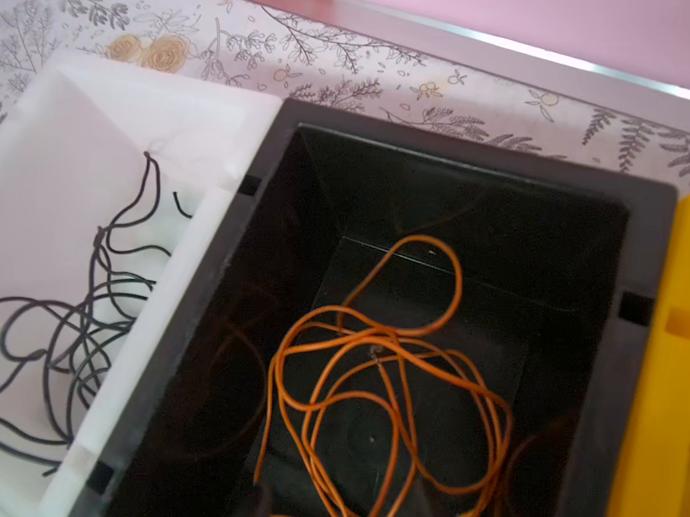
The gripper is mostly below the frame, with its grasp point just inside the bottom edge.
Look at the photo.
* **gap fingertips the black bin seen at (556, 232):** 0.10 m
